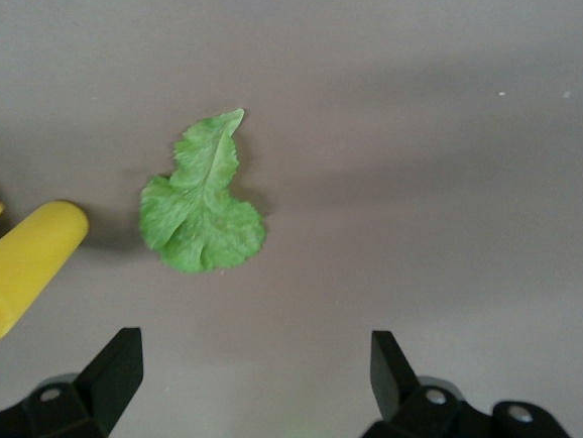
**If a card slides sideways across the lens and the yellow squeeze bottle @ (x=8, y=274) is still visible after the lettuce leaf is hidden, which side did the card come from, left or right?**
right

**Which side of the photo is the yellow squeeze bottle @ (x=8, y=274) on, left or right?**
left

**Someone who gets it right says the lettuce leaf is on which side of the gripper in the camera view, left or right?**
left

